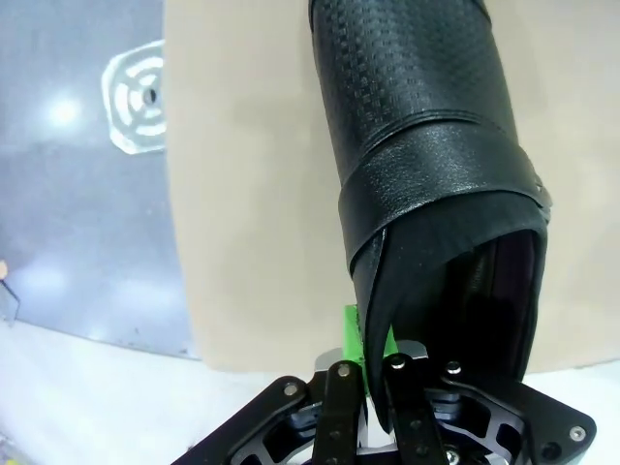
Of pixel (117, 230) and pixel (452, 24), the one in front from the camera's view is pixel (452, 24).
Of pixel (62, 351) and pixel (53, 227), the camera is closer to pixel (53, 227).
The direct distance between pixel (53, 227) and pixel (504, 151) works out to 1.77 m.
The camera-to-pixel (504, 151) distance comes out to 0.09 m.
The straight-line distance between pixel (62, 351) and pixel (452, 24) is 2.27 m.
